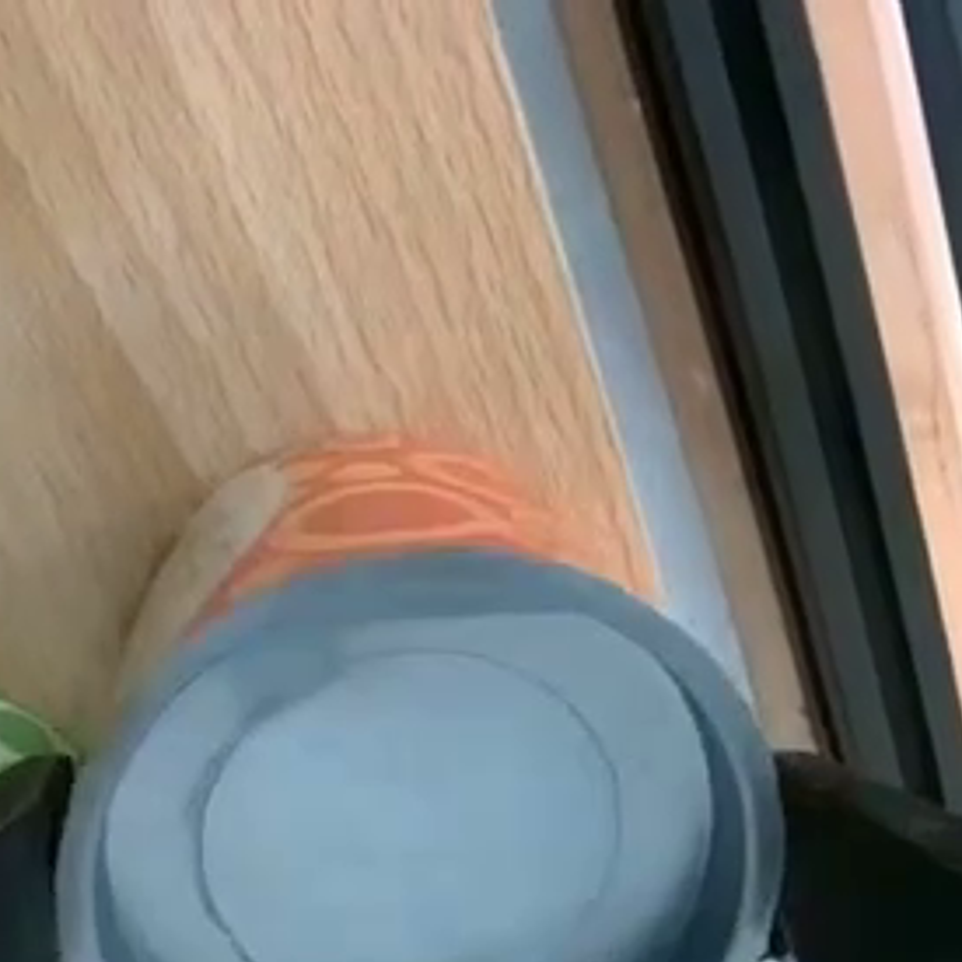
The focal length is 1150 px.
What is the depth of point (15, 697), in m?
0.163
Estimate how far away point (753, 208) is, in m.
0.175
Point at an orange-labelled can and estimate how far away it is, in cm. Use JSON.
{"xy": [425, 841], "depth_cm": 11.0}
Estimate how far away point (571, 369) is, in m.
0.152
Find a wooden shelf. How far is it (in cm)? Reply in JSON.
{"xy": [243, 316], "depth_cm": 14.8}
